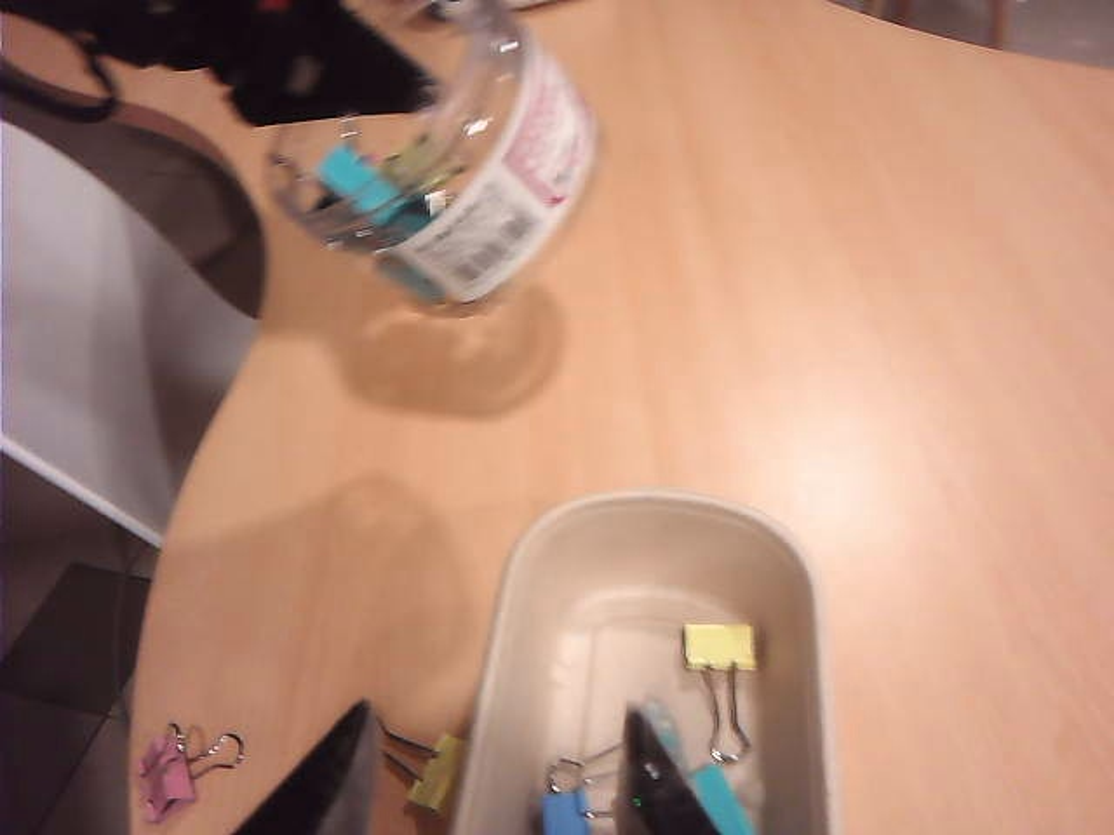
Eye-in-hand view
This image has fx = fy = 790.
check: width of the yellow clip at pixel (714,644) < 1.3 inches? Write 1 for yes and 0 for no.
1
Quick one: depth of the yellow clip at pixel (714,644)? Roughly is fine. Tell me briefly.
The distance from the camera to the yellow clip at pixel (714,644) is 12 inches.
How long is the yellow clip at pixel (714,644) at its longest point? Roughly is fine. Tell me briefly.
Lengthwise, the yellow clip at pixel (714,644) comes in at around 1 inch.
